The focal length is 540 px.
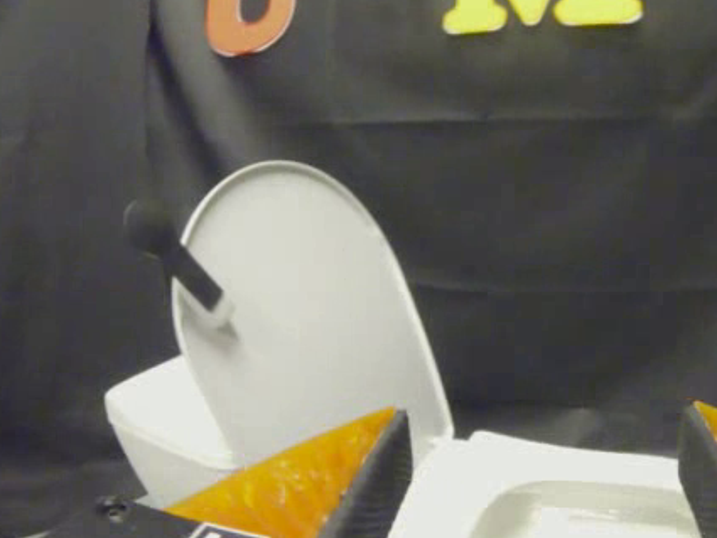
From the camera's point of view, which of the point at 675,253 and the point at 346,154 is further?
the point at 346,154

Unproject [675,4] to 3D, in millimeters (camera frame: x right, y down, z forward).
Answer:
(562, -578, 777)

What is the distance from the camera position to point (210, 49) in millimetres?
1372

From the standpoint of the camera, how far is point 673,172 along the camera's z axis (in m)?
0.90

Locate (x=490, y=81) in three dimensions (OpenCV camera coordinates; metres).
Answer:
(0.250, -0.434, 1.016)

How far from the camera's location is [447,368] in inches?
51.10

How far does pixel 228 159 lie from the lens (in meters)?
1.40

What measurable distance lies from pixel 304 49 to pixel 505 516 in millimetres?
1193

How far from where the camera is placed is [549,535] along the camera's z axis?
531 millimetres

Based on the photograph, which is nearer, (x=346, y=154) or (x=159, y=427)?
(x=159, y=427)

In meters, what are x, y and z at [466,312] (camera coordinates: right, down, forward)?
(0.242, 0.115, 1.224)

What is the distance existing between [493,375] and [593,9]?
95.8cm

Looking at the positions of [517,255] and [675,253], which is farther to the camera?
[517,255]

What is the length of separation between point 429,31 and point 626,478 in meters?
1.02

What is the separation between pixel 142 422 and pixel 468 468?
384mm

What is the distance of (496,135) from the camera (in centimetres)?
105.5

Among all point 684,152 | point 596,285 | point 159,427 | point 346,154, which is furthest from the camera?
point 346,154

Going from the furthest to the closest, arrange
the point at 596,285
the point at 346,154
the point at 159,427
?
the point at 346,154, the point at 596,285, the point at 159,427

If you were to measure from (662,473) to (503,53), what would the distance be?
0.91 m

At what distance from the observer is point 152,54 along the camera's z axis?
1.39 meters

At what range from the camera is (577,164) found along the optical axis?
991 millimetres

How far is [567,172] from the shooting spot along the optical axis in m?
1.01

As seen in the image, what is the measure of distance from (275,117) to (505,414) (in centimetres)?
101.4
